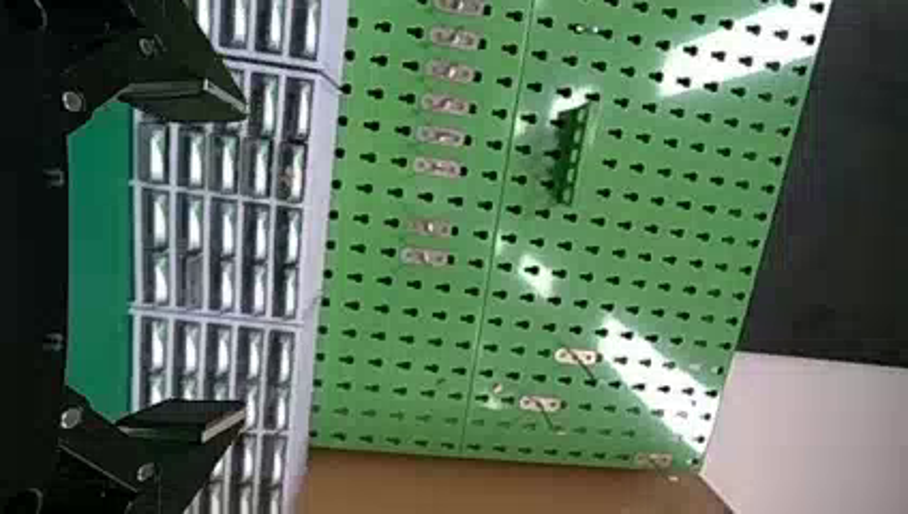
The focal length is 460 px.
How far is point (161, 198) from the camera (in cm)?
57.7
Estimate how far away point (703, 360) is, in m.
0.872
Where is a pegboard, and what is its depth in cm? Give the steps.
Position in the image: (534, 348)
Opposite edges: (335, 206), (762, 238)
Size in the image = √((762 - 335)² + (238 - 206)²) = 428 px
Real size ≈ 75.5 cm
Distance from the camera = focal length × real size / size in the image = 460 × 75.5 / 428 = 81.1 cm
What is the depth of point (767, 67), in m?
0.772
